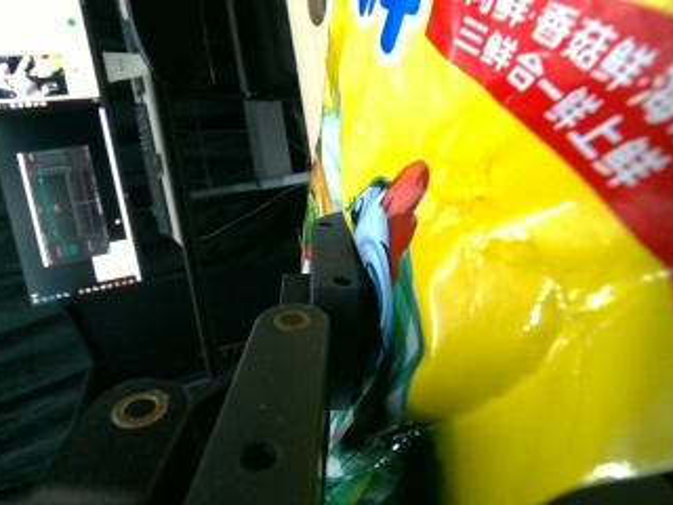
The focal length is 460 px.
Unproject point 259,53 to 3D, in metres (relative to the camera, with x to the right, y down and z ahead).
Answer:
(-0.215, -0.557, 1.275)

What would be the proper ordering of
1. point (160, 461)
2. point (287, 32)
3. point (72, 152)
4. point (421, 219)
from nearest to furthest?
point (160, 461) < point (421, 219) < point (287, 32) < point (72, 152)

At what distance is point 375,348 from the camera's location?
0.088 meters

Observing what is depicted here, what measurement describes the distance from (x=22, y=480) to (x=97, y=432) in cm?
257.0

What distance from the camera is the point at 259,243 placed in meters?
2.032

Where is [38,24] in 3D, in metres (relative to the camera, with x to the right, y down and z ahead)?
(-0.971, -0.745, 1.467)

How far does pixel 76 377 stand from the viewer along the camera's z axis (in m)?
2.051

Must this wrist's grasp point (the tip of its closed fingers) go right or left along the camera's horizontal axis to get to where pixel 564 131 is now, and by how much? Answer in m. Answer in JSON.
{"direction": "right", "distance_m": 0.020}

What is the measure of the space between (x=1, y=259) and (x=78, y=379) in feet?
2.035

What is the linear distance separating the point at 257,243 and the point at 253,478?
2004mm

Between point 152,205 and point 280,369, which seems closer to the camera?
point 280,369

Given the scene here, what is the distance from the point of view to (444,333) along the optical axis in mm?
68

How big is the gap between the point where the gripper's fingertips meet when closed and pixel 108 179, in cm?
171.4

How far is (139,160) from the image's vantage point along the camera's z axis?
173.7cm

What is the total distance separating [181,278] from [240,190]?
1.296 feet

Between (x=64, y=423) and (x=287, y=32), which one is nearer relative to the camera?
(x=287, y=32)

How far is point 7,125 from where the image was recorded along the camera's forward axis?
1.485 meters

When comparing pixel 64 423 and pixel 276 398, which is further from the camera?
pixel 64 423

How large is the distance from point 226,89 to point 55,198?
2.630 ft

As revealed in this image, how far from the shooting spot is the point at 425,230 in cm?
7.6

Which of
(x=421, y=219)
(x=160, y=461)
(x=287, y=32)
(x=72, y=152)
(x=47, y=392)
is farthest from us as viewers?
(x=47, y=392)

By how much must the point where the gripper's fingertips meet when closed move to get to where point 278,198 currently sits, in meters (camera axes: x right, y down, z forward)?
(-0.260, -0.234, 1.870)

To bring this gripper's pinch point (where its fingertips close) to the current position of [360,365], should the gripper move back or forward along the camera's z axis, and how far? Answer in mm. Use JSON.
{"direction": "back", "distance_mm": 18}

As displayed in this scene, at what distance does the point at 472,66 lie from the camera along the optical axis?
0.230 feet

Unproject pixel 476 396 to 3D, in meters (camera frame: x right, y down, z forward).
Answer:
(0.020, 0.021, 0.067)

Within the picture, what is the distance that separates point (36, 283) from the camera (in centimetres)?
155.6

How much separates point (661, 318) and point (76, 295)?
1816 mm
